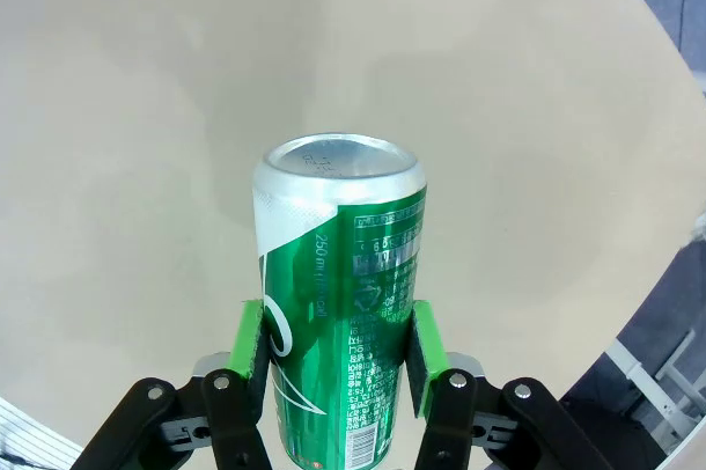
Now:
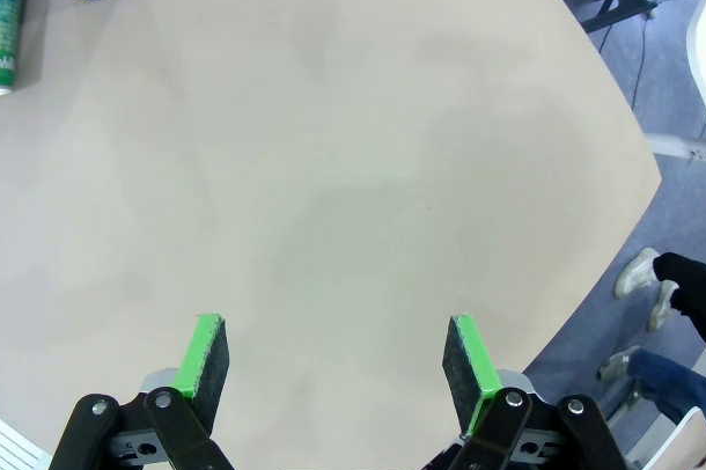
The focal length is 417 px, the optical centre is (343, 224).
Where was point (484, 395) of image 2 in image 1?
on the gripper
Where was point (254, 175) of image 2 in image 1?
hidden
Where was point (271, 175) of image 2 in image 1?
hidden
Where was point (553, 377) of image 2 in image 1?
hidden
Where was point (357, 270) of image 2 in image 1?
[435, 301]
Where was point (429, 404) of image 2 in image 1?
hidden
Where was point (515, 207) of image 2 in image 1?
[589, 215]
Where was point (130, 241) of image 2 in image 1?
[206, 307]
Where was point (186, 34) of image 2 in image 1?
[220, 92]
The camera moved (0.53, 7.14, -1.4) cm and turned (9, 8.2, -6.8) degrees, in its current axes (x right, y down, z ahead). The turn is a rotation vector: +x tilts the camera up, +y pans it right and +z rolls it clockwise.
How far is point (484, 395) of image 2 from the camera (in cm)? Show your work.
In image 1: it moves with the camera, so can't triangulate
Depth ≈ 9.5 cm
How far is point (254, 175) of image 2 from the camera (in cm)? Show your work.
In image 1: hidden, so can't triangulate
Depth ≈ 26.3 cm
